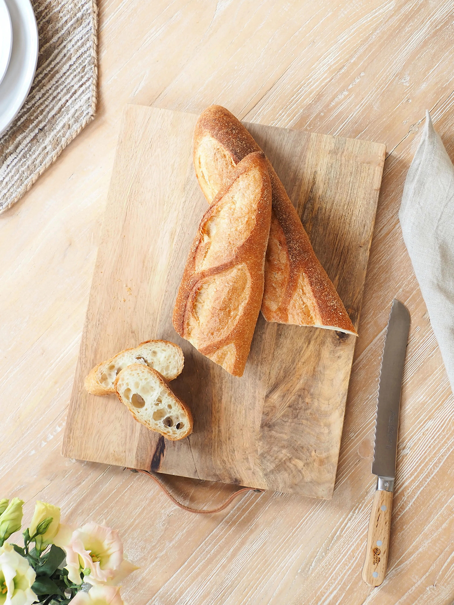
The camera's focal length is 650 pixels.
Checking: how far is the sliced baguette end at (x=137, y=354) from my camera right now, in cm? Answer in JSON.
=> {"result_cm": 72.6}
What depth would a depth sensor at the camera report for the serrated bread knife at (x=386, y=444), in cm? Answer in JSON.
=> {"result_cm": 74.9}
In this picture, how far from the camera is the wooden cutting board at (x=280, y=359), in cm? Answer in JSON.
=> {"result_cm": 74.7}
